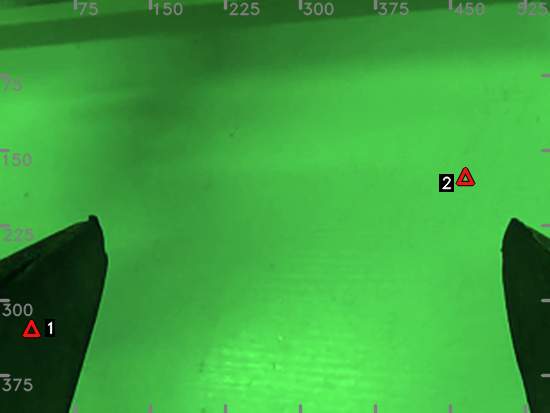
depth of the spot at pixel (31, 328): 12.0 cm
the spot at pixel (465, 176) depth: 36.5 cm
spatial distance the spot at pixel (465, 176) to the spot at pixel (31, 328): 28.6 cm
